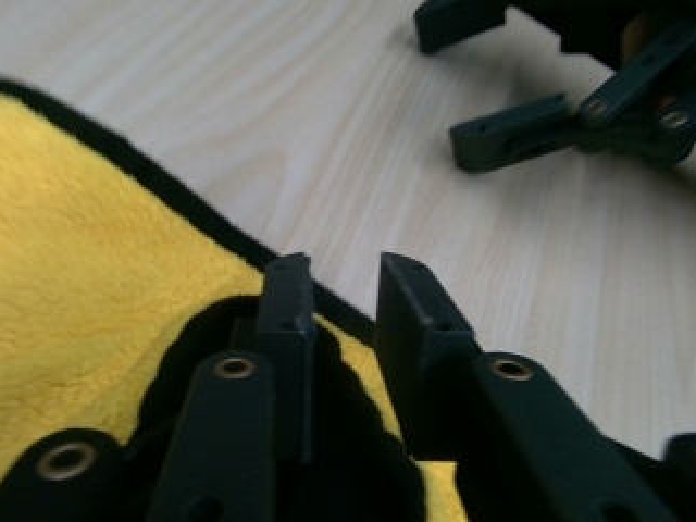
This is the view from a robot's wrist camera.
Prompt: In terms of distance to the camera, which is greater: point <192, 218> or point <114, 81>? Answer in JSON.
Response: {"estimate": "point <114, 81>"}

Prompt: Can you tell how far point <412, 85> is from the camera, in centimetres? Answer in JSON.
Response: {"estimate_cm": 21.8}

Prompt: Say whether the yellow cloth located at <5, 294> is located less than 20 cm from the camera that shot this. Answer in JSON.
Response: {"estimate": true}

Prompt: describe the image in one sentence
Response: A wrist-camera view shows a dark gripper's two jaws over a yellow cloth with black edging on a pale wood-grain surface, with another dark gripper at the top right.

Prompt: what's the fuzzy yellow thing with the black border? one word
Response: Cloth

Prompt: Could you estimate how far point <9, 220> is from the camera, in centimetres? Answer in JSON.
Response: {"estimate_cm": 10.8}

